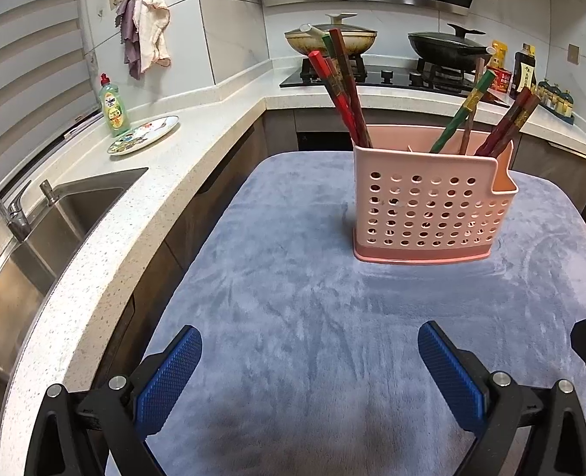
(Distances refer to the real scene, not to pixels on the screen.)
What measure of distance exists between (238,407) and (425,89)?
0.866 meters

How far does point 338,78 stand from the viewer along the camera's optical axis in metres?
0.176

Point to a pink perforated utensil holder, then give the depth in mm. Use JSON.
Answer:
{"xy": [430, 212], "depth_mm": 241}

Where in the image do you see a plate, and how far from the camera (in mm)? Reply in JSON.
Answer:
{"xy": [144, 135], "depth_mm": 568}

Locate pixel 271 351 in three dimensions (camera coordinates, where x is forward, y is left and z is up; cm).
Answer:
(24.2, 2.2, -11.0)

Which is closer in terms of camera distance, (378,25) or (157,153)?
(157,153)

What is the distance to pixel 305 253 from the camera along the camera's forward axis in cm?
32.6

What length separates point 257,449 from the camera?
173 millimetres

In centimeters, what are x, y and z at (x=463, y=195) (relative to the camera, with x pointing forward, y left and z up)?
(21.5, -16.2, 4.3)

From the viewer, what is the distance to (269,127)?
0.736m

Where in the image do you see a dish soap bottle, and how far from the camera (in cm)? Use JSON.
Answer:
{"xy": [113, 107], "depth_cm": 62.1}

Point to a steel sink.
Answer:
[30, 243]

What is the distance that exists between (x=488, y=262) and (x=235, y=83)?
841 millimetres

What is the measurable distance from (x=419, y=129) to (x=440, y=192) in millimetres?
74

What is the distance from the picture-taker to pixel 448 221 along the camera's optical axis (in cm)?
24.1

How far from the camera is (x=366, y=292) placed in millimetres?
273

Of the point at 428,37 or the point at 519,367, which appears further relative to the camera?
the point at 428,37

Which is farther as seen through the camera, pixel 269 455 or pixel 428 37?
pixel 428 37

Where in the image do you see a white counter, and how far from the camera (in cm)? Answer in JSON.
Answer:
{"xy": [168, 174], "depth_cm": 39.2}

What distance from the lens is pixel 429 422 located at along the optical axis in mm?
165

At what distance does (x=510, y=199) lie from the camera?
8.33 inches

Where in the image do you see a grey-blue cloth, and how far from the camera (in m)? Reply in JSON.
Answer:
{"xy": [306, 312], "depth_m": 0.268}

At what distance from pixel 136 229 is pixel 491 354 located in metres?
0.430
